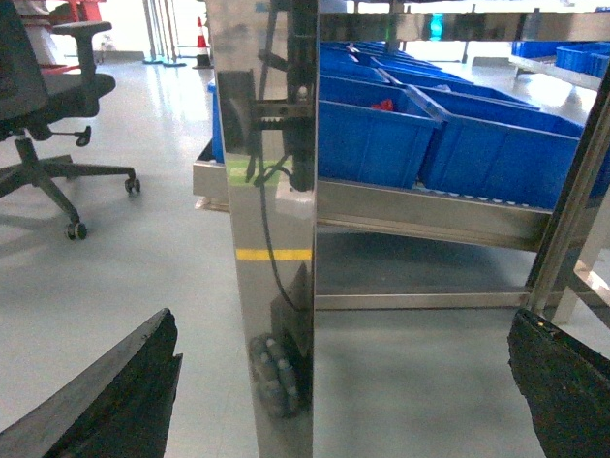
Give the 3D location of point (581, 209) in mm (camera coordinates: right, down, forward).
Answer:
(543, -38, 753)

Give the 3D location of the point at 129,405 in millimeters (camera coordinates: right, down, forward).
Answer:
(-34, 34, 75)

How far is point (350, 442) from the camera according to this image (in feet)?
2.229

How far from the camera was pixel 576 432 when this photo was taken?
7.6 centimetres

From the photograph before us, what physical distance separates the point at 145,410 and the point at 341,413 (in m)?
0.724

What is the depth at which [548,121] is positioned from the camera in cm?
110.0

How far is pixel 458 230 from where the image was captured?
2.953 ft

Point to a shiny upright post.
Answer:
(274, 238)

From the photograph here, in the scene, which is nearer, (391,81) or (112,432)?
(112,432)

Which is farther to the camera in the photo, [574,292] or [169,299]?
[169,299]

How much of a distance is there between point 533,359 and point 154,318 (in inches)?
3.55

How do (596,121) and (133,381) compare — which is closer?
(133,381)

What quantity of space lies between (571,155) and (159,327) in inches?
39.10

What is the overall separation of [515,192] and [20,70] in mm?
1332

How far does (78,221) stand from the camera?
1256 mm

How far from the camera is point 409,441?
0.683 meters

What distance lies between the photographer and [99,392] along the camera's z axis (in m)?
0.069

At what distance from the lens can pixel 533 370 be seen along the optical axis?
0.288ft
